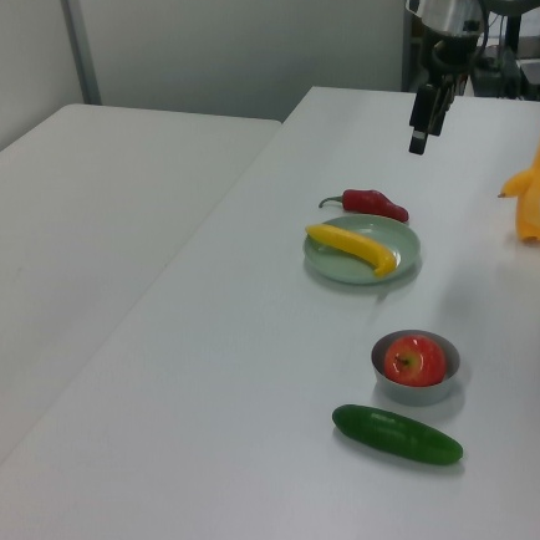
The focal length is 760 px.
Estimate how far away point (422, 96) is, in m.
1.038
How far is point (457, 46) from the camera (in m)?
1.023
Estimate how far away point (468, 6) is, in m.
0.989
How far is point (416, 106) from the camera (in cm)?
104.6
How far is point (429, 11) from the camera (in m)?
1.016
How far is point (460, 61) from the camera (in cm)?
103.8
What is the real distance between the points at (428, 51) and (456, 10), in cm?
6.7
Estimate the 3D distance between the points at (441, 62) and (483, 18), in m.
0.077
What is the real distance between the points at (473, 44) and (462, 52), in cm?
2.1
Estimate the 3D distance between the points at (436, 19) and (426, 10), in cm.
2.4
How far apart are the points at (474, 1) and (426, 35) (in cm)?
7.9
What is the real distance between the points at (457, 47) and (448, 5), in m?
0.058
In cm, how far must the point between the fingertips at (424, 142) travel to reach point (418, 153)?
5.0
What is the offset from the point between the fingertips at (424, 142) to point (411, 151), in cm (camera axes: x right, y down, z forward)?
-2.7, 2.0, -3.7
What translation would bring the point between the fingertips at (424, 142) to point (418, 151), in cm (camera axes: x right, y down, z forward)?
-1.9, 2.2, -4.8
